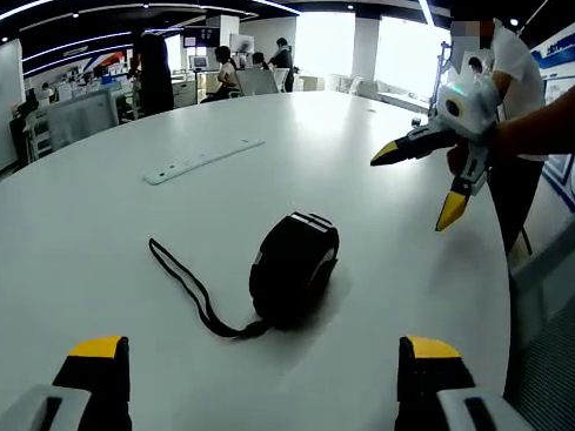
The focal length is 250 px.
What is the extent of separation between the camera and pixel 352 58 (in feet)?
15.286

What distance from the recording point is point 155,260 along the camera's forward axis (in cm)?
24.8

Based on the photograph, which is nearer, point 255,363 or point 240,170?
point 255,363

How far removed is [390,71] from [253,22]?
4.332 m

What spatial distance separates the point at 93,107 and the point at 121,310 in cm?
148.3

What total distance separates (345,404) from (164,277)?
0.685 feet

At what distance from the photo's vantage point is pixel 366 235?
320mm

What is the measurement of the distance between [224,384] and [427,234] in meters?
0.333

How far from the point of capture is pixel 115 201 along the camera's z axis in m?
0.337

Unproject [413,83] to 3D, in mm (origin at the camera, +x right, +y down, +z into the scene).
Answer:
(2567, -2677, 4057)

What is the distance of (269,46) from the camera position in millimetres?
5728

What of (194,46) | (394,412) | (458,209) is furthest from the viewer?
(194,46)

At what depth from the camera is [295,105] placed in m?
1.118

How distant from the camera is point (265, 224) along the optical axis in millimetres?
318

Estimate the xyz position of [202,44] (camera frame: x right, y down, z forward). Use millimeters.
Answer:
(-1231, -2626, 2954)

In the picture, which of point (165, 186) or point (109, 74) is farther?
point (109, 74)

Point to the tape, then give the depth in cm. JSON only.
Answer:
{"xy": [295, 267], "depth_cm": 17.3}

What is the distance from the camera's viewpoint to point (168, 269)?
0.766 feet
